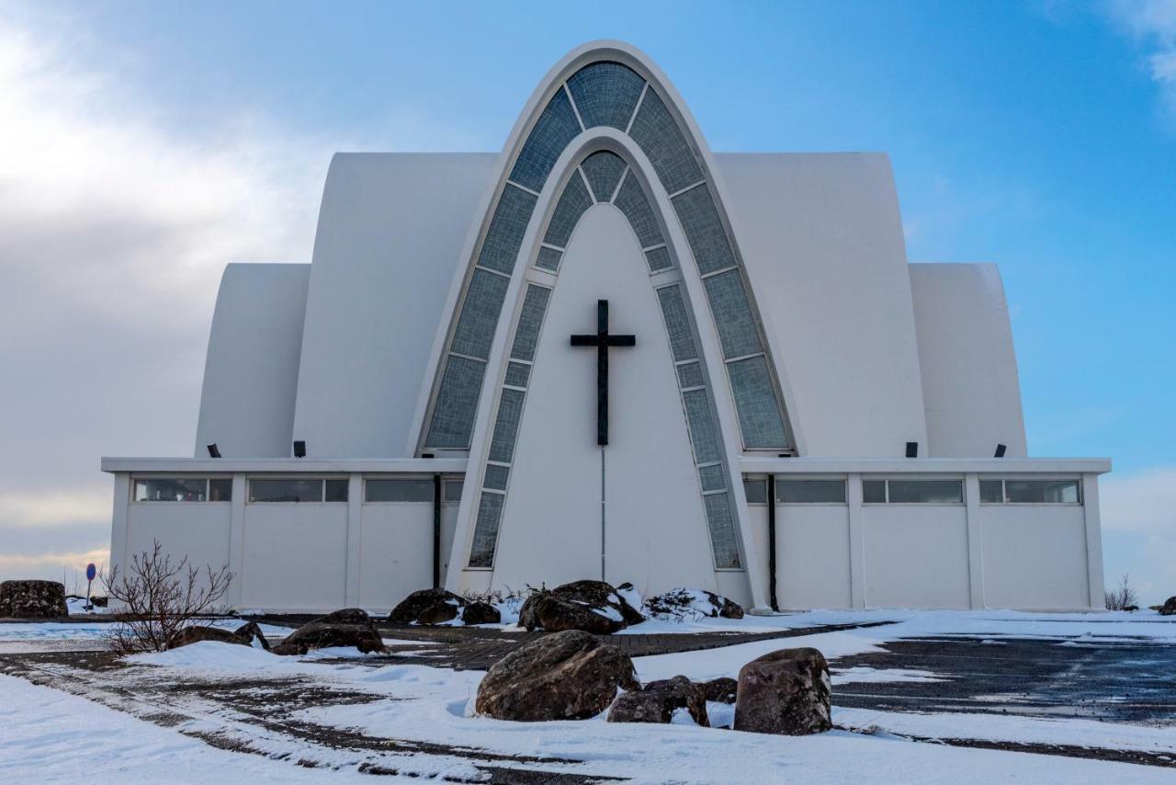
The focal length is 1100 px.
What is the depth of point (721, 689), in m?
7.000
